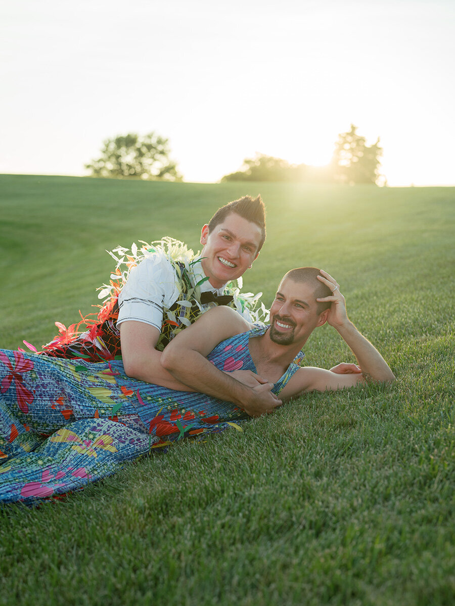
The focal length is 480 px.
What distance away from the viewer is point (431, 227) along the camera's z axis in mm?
17172

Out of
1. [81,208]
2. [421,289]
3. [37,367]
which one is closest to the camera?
[37,367]

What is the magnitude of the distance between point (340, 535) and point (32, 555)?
1.45m

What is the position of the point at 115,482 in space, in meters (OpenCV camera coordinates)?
(-0.68, 1.10, 2.90)

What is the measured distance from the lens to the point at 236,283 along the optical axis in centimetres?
601

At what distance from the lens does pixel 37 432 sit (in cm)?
325

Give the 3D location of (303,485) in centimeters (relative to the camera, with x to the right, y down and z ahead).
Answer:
(40, 96, 248)

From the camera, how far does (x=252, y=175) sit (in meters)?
65.4

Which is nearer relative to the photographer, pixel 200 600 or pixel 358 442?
pixel 200 600

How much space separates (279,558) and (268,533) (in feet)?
0.70

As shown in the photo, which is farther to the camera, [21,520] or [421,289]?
[421,289]

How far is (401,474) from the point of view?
7.99ft

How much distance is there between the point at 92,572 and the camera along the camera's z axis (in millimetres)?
2051

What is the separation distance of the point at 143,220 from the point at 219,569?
85.2ft

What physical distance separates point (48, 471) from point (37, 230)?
953 inches

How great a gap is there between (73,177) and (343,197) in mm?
24819

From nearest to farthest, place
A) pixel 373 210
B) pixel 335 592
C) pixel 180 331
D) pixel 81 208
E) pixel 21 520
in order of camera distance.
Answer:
pixel 335 592 → pixel 21 520 → pixel 180 331 → pixel 373 210 → pixel 81 208

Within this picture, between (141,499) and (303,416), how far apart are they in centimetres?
136

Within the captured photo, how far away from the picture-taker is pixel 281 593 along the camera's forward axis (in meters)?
1.81

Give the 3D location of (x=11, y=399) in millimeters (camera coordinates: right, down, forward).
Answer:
(-1405, 629, 3090)

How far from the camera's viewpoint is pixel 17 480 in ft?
8.96

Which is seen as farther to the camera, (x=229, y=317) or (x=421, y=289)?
(x=421, y=289)

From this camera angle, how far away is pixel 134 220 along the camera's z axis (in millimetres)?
27047
